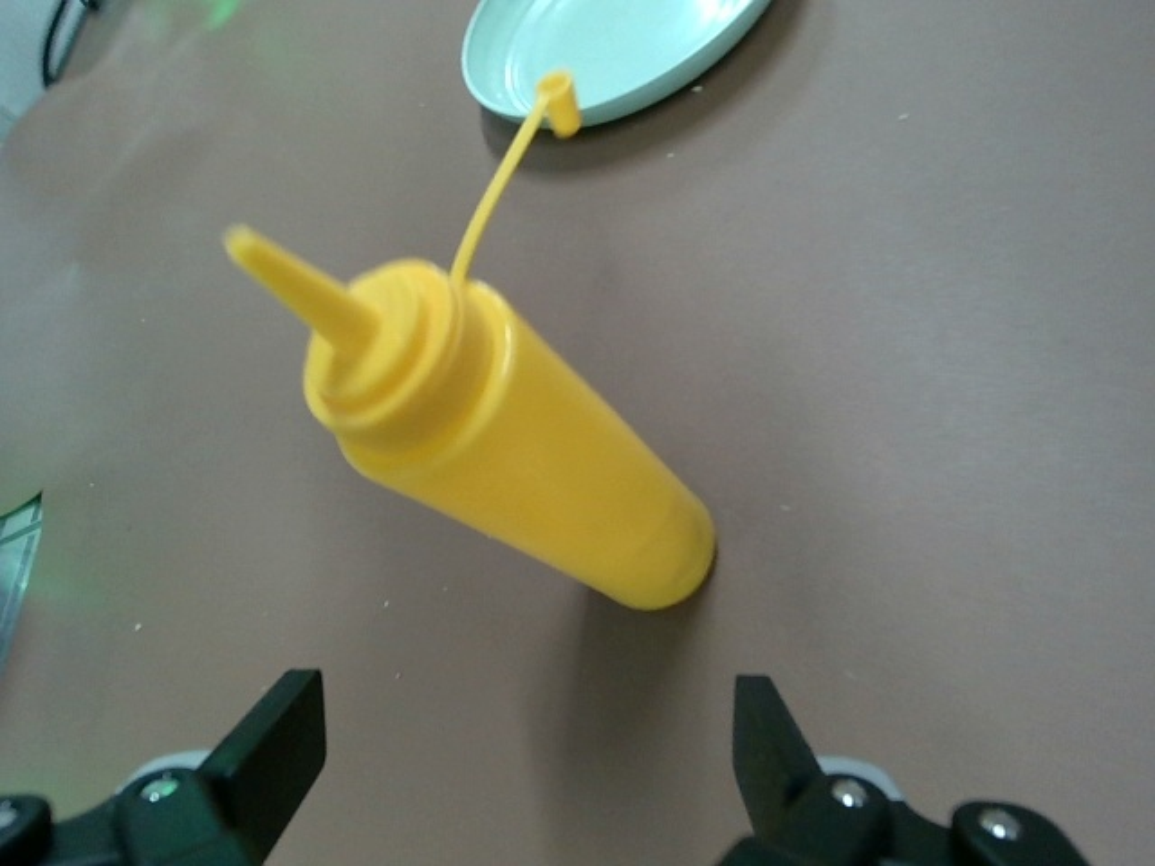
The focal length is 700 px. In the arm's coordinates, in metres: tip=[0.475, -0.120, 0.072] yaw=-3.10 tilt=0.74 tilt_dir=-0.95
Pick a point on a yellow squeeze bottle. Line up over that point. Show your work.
Yellow squeeze bottle: at (443, 397)
Spot straight below the gripper: (660, 719)
Offset right in the picture ≈ 0.015 m, ignoring height (the point only appears left of the landing spot because of the viewpoint)
Offset up in the picture ≈ 0.043 m
Picture right, in the arm's axes = (cos(yaw), sin(yaw)) = (cos(-3.10), sin(-3.10)) = (-0.999, -0.042)
Picture up, in the arm's axes = (-sin(yaw), cos(yaw)) = (0.042, -0.999)
Move = offset right × picture right + offset up × picture up = 0.015 × (-0.999, -0.042) + 0.043 × (0.042, -0.999) = (-0.013, -0.044) m
New position = tip + move = (0.475, -0.120) + (-0.013, -0.044) = (0.462, -0.164) m
Distance to move = √((-0.013)² + (-0.044)²) = 0.046 m
Lined up before moving (within 0.02 m)? 0.046 ≥ 0.02, so no
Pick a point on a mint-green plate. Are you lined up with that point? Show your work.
Mint-green plate: at (632, 53)
Spot straight below the gripper: (660, 719)
Offset right in the picture ≈ 0.011 m, ignoring height (the point only appears left of the landing spot because of the viewpoint)
Offset up in the picture ≈ 0.333 m
Picture right, in the arm's axes = (cos(yaw), sin(yaw)) = (cos(-3.10), sin(-3.10)) = (-0.999, -0.042)
Picture up, in the arm's axes = (-sin(yaw), cos(yaw)) = (0.042, -0.999)
Move = offset right × picture right + offset up × picture up = 0.011 × (-0.999, -0.042) + 0.333 × (0.042, -0.999) = (0.003, -0.333) m
New position = tip + move = (0.475, -0.120) + (0.003, -0.333) = (0.478, -0.453) m
Distance to move = √(0.003² + (-0.333)²) = 0.333 m
Lined up (within 0.02 m)? 0.333 ≥ 0.02, so no
